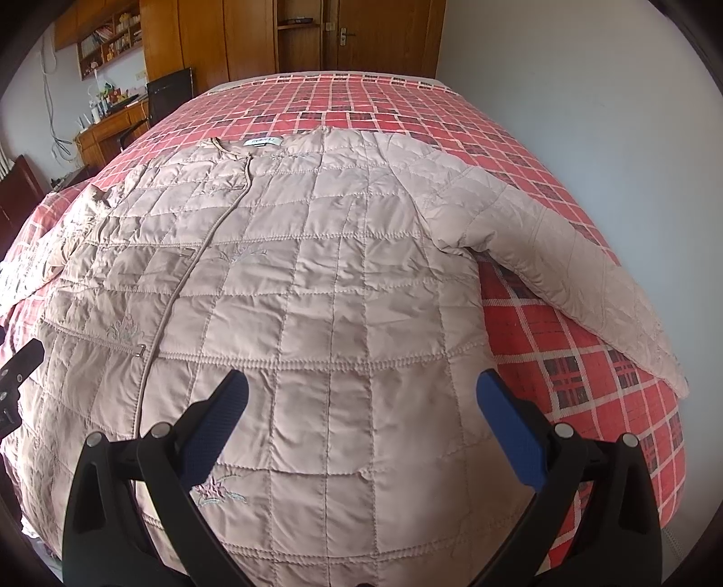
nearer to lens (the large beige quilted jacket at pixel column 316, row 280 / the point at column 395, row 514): the point at column 395, row 514
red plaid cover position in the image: column 565, row 375
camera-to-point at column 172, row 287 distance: 184 mm
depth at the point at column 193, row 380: 143 mm
